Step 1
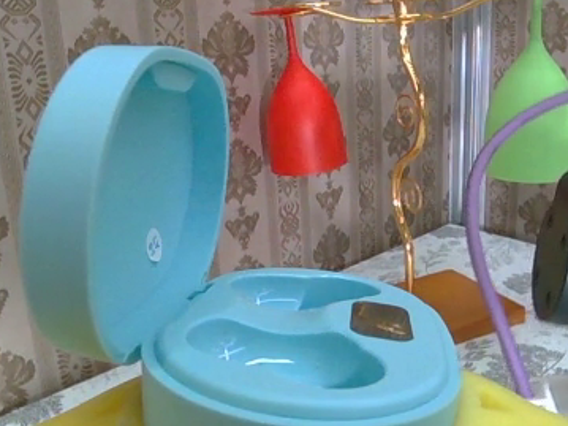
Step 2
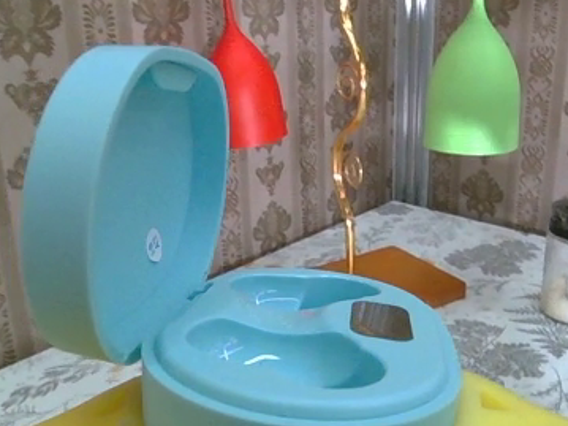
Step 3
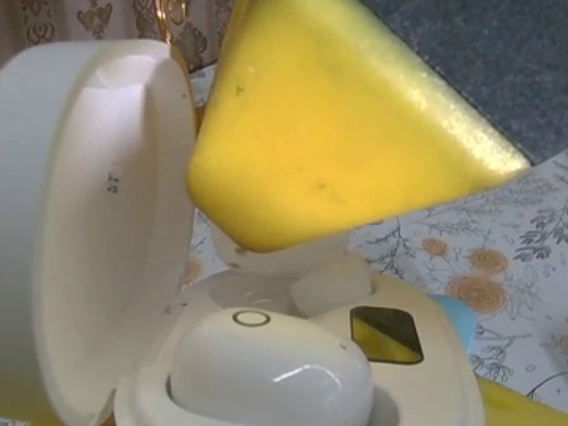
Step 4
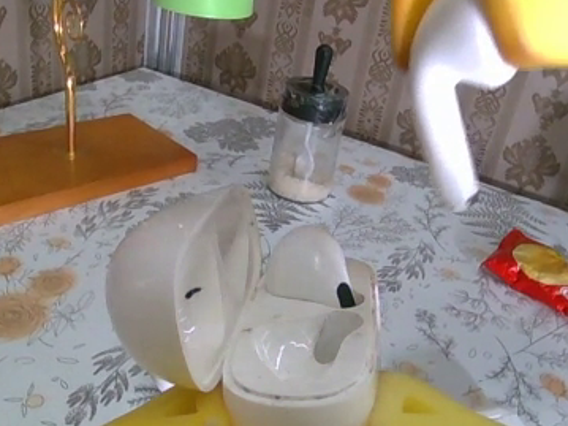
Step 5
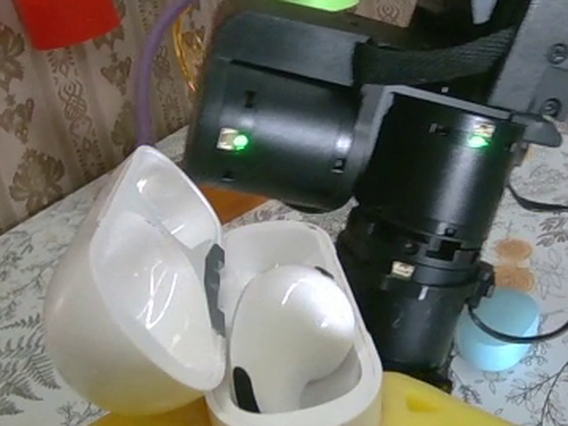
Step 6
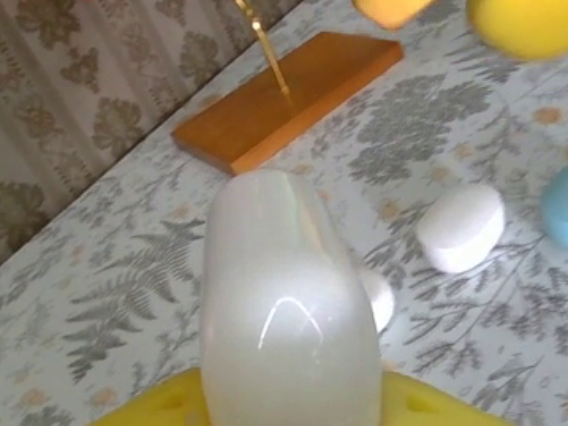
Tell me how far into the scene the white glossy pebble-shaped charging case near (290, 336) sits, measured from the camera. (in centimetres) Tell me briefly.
6 cm from the camera.
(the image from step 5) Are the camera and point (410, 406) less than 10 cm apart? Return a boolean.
True
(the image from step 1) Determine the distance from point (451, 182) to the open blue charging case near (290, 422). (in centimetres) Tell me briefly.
Approximately 95 cm.
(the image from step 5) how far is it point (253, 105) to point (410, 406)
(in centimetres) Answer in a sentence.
The distance is about 14 cm.
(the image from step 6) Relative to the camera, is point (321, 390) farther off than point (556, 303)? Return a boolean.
False
